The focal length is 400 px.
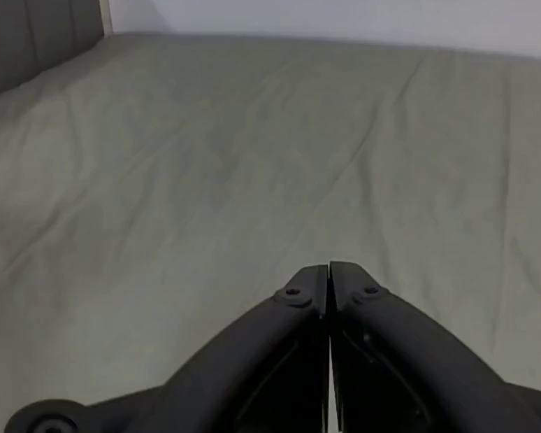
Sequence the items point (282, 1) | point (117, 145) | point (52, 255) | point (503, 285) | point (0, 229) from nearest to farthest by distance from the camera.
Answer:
point (503, 285), point (52, 255), point (0, 229), point (117, 145), point (282, 1)

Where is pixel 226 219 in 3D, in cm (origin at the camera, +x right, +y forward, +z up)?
(-5.1, 46.7, -0.4)

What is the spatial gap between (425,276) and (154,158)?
399 mm

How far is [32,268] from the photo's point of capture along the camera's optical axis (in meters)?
0.411

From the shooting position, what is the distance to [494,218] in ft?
1.394

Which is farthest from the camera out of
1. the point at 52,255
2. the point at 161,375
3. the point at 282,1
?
the point at 282,1

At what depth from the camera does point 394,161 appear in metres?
0.528

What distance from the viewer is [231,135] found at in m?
0.608

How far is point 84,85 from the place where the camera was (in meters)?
0.805

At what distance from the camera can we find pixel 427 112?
626mm

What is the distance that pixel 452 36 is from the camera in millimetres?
886

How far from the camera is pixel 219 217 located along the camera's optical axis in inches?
18.50

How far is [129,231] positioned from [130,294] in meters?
0.094

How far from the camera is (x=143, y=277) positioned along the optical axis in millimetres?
408

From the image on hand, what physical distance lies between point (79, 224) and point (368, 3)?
0.862 meters

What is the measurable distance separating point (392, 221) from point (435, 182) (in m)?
0.098

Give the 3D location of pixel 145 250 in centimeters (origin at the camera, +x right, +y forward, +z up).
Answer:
(-13.7, 43.6, -4.2)

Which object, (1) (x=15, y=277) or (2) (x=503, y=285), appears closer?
(2) (x=503, y=285)

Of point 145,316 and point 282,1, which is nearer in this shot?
point 145,316

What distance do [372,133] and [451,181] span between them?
15.6cm

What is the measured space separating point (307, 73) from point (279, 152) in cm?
30.6

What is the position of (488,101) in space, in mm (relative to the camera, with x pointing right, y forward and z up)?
(409, 647, 199)

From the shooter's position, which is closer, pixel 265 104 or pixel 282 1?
pixel 265 104
